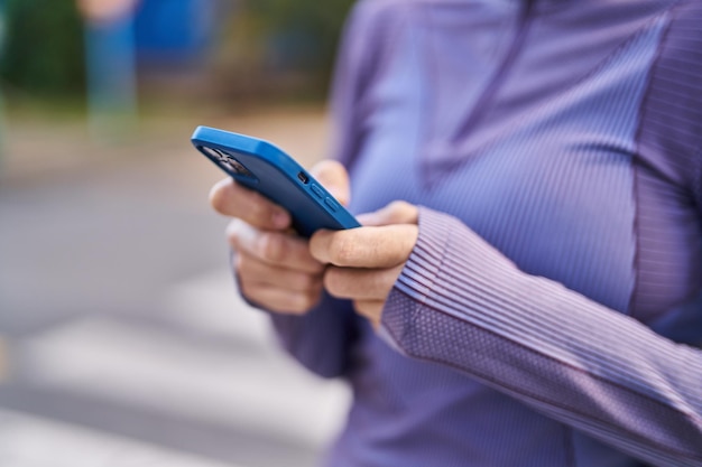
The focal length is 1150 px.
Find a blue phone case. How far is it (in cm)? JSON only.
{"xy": [274, 178], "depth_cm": 74.3}
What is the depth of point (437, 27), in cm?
98.5
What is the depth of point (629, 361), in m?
0.77
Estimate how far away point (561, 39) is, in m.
0.89
